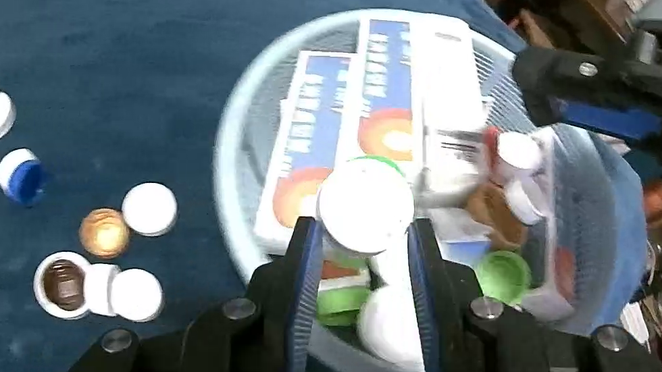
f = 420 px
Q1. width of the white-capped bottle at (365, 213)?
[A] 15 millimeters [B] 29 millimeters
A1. B

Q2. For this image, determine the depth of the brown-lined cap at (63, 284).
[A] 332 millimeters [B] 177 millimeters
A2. B

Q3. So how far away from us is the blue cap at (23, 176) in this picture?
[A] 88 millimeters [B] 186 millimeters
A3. B

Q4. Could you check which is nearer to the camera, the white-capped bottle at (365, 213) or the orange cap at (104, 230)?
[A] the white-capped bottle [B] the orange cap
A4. A

